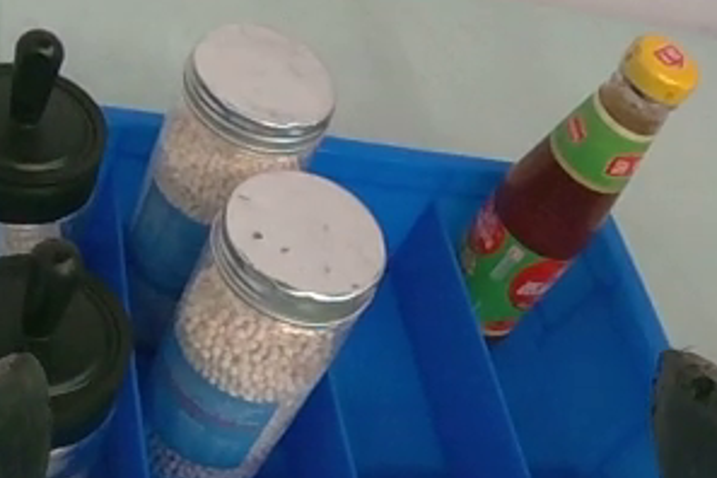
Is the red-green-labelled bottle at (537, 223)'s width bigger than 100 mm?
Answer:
No
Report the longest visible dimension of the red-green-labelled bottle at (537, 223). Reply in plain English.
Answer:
It measures roughly 160 mm.
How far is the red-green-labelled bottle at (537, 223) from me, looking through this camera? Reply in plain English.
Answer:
It's roughly 485 mm from the lens.
